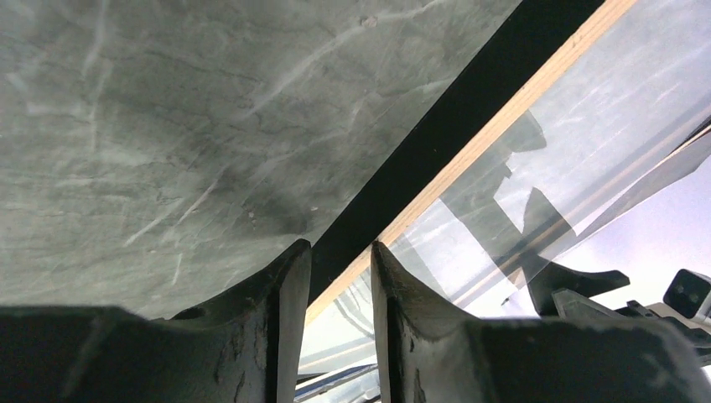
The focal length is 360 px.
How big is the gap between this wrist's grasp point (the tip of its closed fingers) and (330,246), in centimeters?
1.5

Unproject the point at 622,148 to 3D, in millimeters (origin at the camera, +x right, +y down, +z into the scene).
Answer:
(231, -48, 308)

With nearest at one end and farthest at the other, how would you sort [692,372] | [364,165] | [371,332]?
[692,372] < [364,165] < [371,332]

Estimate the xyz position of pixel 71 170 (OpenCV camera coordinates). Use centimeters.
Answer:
(-6.5, -0.8, 8.3)

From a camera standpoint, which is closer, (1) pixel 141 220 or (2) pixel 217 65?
(2) pixel 217 65

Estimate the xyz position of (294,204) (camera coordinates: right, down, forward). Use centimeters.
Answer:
(-2.2, 0.0, 13.6)

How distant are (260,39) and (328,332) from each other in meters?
0.261

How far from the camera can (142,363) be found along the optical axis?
0.126ft

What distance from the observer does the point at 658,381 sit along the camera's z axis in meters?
0.030

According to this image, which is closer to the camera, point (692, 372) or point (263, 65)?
point (692, 372)

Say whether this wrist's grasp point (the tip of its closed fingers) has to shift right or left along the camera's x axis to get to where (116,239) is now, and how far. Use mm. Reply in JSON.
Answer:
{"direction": "left", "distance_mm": 64}

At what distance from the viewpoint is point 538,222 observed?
0.372 metres

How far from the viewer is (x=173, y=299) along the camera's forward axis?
0.147 m

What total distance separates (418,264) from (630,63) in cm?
17.8

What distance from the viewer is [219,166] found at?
0.104m

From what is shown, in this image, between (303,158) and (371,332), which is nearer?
(303,158)

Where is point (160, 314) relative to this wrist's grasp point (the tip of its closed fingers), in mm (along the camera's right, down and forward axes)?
(-75, 29, 1)

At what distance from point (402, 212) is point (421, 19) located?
6.8 centimetres

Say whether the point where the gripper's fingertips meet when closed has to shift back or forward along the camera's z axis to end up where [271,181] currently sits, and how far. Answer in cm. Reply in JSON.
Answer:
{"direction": "back", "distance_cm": 3.0}

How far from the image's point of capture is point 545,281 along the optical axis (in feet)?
1.326

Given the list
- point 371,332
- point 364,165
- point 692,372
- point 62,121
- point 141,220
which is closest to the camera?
point 692,372

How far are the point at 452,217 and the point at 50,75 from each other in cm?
20.8

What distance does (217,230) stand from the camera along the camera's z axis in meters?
0.126

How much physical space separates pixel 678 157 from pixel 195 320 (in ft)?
2.061

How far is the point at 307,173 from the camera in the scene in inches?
4.95

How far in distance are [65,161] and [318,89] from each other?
2.44 inches

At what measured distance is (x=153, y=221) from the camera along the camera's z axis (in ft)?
0.353
